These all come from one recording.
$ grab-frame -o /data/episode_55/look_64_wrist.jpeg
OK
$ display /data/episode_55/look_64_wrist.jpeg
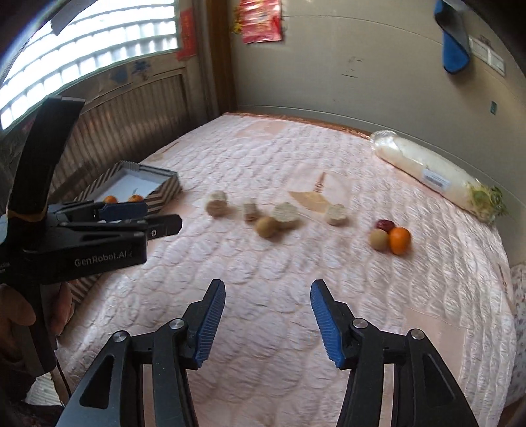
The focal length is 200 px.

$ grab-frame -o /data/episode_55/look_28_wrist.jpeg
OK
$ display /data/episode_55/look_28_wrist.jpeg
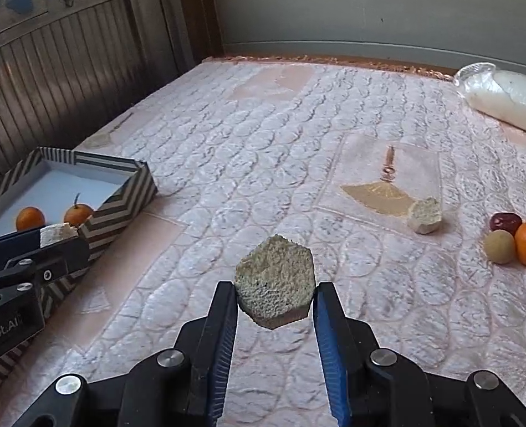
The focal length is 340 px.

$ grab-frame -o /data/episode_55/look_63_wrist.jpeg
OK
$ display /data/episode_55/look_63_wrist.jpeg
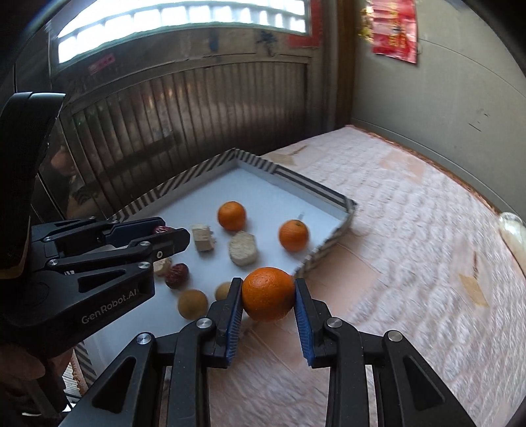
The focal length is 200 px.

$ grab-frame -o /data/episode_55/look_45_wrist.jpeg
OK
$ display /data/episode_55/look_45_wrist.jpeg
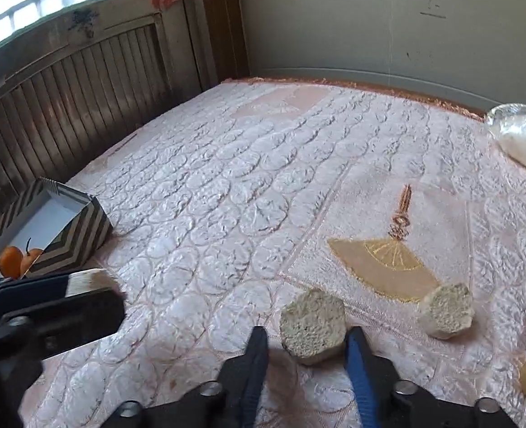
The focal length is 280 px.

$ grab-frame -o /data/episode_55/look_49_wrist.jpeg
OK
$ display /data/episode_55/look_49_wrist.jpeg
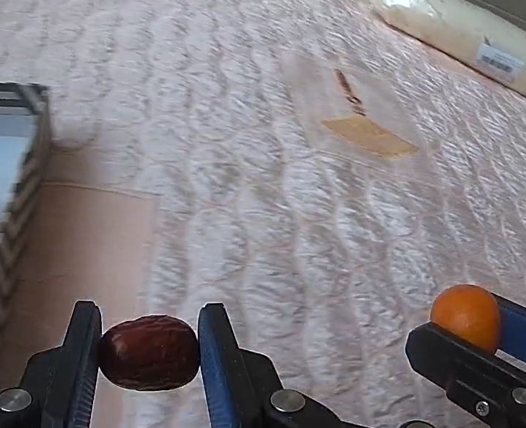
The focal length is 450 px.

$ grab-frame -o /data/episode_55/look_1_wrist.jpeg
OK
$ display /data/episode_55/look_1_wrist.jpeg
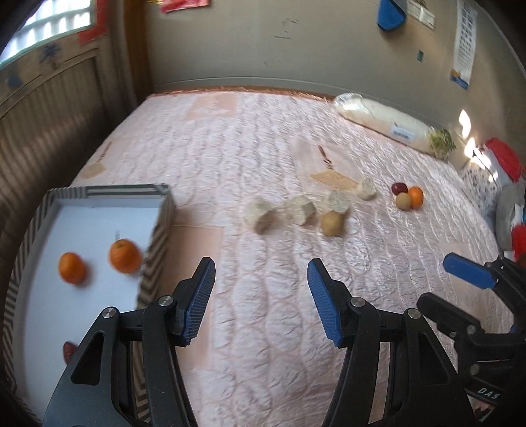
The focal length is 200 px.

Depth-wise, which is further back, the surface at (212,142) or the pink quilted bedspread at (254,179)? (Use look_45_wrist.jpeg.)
The surface at (212,142).
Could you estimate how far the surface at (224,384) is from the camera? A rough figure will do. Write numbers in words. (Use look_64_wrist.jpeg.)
One hundred thirty-two millimetres.
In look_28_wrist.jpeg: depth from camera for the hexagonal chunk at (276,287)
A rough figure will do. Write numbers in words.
One hundred fifteen millimetres.
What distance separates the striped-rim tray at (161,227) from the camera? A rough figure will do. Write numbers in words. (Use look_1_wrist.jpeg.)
One hundred seventy-two millimetres.
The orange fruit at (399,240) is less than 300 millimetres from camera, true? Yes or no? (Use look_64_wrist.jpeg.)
Yes.
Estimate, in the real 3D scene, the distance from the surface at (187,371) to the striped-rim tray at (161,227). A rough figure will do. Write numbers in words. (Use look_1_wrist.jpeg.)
One hundred thirty millimetres.
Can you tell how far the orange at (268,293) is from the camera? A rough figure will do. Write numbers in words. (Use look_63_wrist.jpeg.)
One hundred millimetres.
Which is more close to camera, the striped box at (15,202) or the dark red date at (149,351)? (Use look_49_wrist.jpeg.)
The dark red date.
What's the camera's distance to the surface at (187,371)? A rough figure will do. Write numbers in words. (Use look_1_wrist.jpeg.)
One hundred seventeen millimetres.
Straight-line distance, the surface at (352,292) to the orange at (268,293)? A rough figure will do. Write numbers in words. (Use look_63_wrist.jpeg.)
One hundred sixteen millimetres.
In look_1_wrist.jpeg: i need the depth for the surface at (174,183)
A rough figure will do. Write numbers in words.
Two hundred thirty-nine millimetres.
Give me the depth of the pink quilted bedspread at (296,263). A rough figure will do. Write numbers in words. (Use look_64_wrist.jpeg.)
Two hundred twelve millimetres.
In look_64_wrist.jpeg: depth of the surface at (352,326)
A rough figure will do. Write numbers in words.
Seventy-one millimetres.
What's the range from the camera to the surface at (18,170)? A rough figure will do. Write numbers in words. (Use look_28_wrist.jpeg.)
Three hundred sixty-three millimetres.
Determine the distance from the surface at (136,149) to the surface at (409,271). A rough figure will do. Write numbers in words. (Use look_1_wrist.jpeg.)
Four hundred thirty-nine millimetres.
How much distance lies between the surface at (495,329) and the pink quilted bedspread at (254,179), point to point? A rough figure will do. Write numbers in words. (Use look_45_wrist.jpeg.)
Two hundred millimetres.
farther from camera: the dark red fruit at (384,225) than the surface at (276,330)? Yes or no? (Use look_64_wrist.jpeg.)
Yes.
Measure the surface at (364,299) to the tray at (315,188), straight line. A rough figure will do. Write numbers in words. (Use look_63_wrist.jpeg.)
One hundred forty-two millimetres.
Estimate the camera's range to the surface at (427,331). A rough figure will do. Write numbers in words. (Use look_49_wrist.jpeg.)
One hundred forty-three millimetres.
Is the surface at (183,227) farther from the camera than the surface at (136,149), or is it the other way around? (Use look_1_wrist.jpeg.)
The surface at (136,149).
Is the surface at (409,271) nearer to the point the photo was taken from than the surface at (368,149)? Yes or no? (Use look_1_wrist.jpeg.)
Yes.
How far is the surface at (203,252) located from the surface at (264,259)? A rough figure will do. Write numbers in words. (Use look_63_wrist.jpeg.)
Sixty-seven millimetres.
